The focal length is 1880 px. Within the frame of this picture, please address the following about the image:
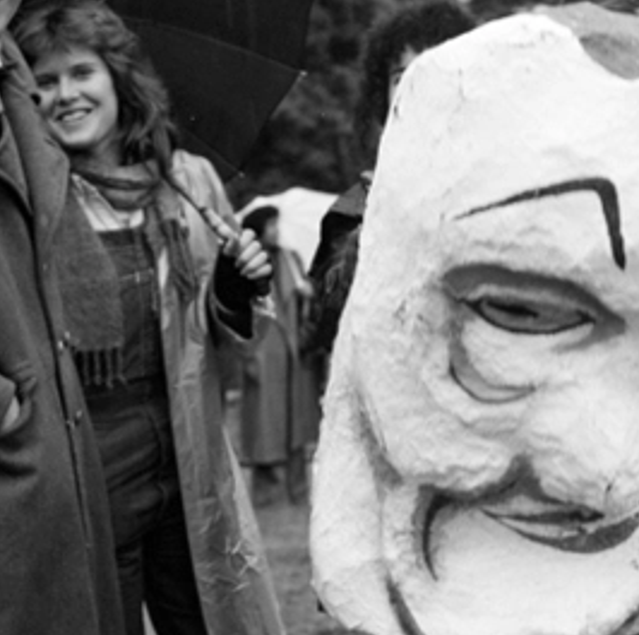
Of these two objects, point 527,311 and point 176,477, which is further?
point 176,477

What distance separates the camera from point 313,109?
1680 centimetres

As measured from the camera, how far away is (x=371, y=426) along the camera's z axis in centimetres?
314

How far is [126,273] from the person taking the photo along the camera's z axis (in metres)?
3.56

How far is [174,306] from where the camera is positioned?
3601 millimetres

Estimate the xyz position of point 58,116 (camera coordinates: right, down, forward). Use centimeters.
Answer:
(-48, -37, 355)

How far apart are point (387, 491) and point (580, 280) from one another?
0.54 meters

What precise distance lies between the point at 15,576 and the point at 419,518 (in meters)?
0.66

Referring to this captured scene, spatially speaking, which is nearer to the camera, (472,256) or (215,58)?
(472,256)

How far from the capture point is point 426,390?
118 inches

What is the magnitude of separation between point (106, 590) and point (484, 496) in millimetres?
688

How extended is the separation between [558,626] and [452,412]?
396mm

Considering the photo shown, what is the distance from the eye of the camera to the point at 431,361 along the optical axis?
9.79ft

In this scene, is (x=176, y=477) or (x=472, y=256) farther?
(x=176, y=477)

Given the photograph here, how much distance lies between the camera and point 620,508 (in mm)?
2974

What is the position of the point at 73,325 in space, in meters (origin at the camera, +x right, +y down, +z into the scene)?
(-0.45, 0.02, 3.47)

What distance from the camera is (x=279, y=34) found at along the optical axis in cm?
388

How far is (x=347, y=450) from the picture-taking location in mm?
3203

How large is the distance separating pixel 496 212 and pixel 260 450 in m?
6.92

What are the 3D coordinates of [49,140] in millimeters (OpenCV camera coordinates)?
(-466, -304, 3304)

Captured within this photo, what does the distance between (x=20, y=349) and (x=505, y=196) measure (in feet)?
2.80
